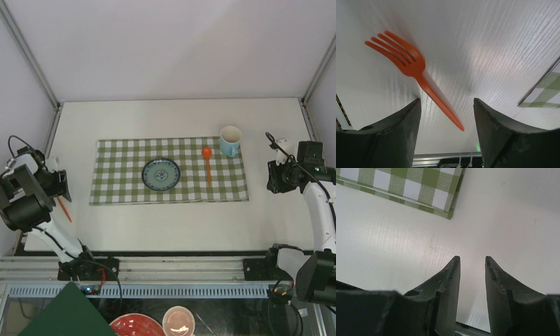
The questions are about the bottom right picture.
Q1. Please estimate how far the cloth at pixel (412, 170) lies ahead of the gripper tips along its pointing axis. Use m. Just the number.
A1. 0.155

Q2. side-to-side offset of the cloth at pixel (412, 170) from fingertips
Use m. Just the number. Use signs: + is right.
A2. -0.088

